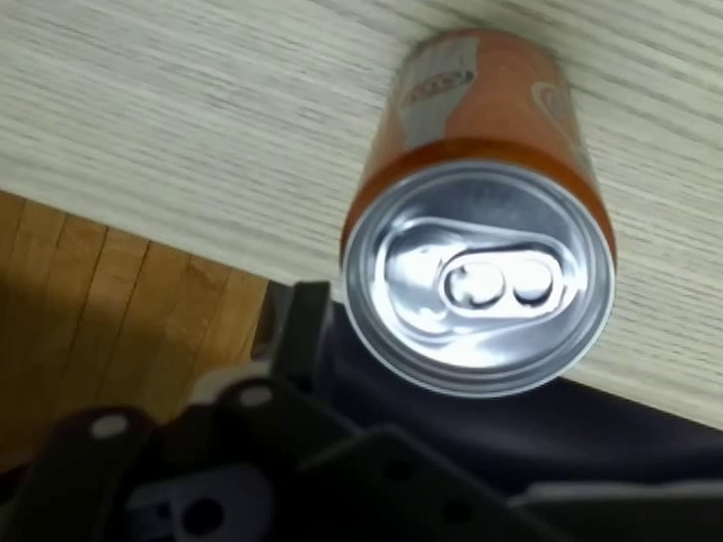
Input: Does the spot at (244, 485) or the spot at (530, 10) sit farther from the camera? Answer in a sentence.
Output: Given the spot at (244, 485) and the spot at (530, 10), the farther one from the lens is the spot at (530, 10).
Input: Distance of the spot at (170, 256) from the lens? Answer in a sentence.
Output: The depth at the spot at (170, 256) is 116.4 cm.
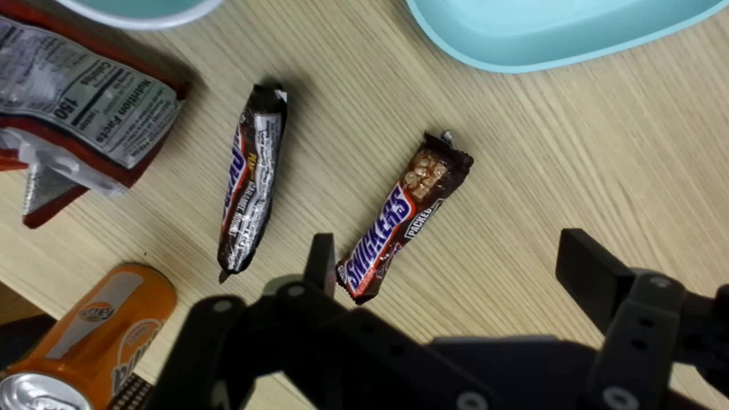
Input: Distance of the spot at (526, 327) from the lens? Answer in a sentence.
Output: The depth at the spot at (526, 327) is 32.8 cm.
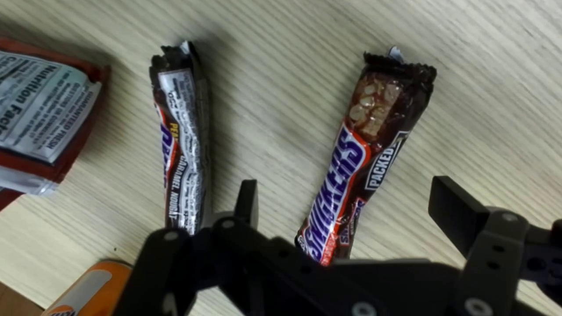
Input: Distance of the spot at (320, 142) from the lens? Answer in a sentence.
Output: The depth at the spot at (320, 142) is 18.7 cm.
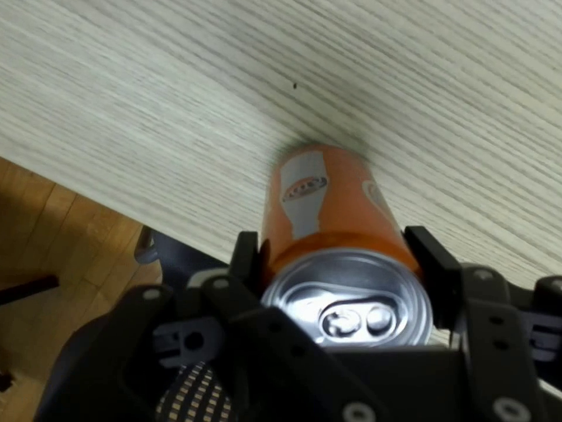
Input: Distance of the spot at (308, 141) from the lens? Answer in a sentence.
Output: The depth at the spot at (308, 141) is 22.7 cm.
